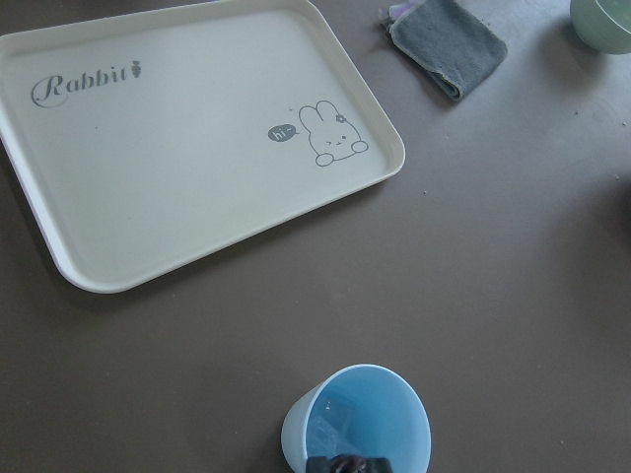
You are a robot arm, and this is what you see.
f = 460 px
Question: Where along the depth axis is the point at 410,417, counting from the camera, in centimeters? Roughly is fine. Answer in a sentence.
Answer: Relative to the camera, the point at 410,417 sits at a depth of 28 cm.

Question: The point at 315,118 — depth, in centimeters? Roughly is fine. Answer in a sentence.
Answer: The depth of the point at 315,118 is 43 cm.

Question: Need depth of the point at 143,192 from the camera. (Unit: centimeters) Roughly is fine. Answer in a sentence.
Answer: Along the camera's viewing axis, the point at 143,192 is 35 cm out.

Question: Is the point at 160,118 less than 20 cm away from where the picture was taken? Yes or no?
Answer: no

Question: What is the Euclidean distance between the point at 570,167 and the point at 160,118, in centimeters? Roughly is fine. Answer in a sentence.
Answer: From the point at 570,167 to the point at 160,118 it is 44 cm.

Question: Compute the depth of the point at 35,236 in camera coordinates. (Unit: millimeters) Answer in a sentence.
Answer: The camera sees the point at 35,236 at a depth of 309 mm.

